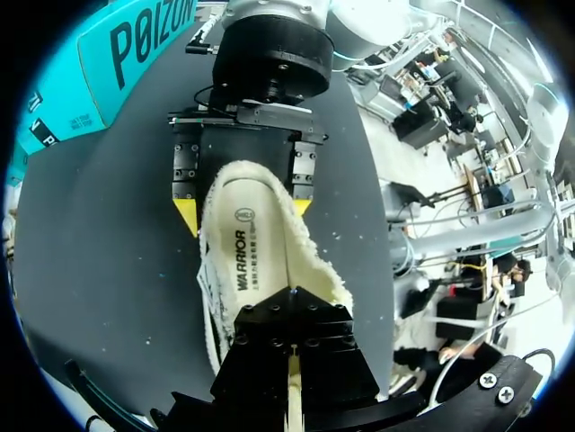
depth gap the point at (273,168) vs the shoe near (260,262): 0.060 m
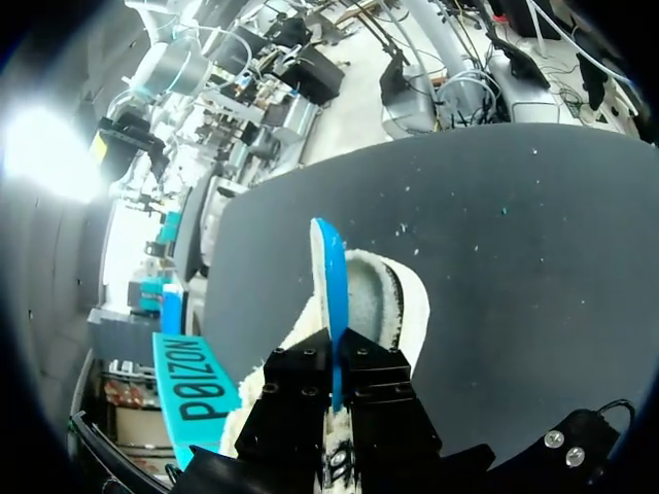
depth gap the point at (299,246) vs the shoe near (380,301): 0.150 m
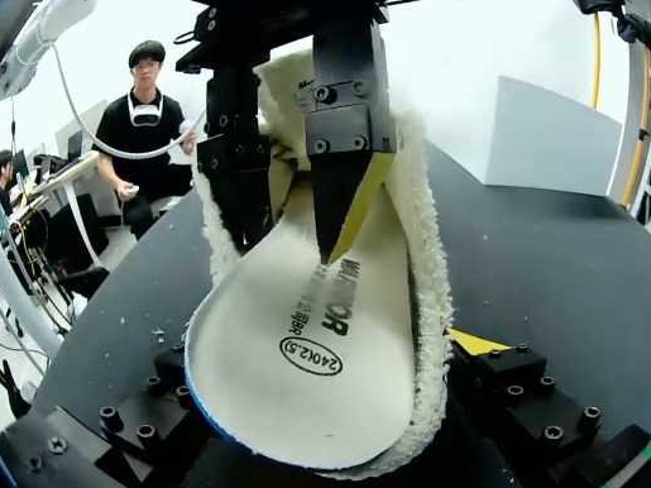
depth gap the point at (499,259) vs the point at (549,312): 0.048 m
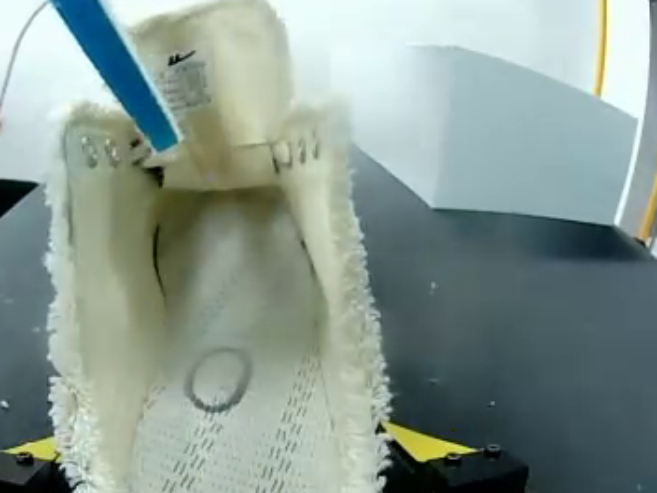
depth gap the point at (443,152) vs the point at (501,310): 0.108 m
